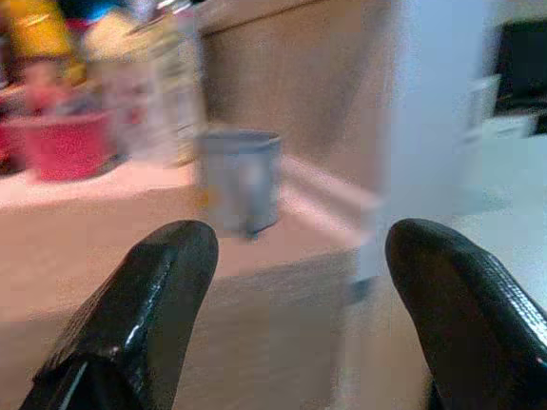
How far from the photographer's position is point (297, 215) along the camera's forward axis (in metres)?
0.342

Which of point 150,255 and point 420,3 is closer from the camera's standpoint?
point 150,255

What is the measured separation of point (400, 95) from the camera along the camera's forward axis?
28.1 centimetres

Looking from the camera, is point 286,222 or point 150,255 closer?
point 150,255

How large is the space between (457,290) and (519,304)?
0.011 metres

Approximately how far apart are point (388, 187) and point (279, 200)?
0.104 m

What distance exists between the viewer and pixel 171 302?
7.2 centimetres

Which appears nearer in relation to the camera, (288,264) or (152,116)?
(288,264)

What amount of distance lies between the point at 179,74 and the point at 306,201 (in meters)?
0.270

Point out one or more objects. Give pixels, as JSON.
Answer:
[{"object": "red tub", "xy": [65, 143]}, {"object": "mug", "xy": [242, 180]}]

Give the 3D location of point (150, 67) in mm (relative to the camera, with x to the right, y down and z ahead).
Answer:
(-158, -178, 496)

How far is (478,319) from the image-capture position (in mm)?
65

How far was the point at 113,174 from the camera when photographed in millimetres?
452

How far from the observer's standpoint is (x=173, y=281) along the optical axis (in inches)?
2.90

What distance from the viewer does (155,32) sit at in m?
0.493

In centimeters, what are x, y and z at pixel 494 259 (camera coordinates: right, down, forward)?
(4.2, 1.0, 7.4)

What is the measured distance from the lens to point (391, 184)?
31.0 centimetres

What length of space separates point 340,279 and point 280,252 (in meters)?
0.061
